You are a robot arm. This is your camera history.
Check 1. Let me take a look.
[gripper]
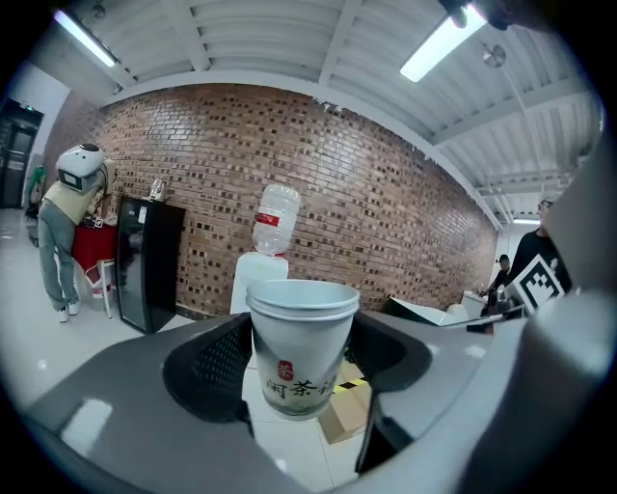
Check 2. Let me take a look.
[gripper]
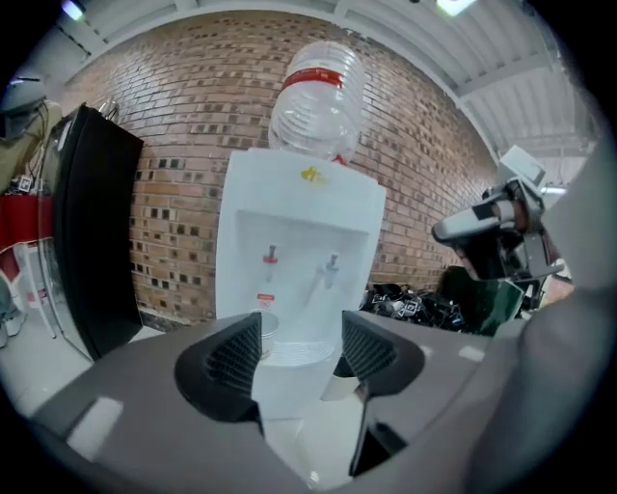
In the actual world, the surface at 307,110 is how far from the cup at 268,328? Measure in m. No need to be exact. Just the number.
0.5

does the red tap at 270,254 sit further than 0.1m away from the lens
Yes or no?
yes

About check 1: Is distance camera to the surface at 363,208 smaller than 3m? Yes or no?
yes

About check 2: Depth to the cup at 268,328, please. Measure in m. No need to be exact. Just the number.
0.3

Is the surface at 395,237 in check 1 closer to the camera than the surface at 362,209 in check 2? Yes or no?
no

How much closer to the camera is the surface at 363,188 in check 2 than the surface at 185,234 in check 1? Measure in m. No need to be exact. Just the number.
0.8

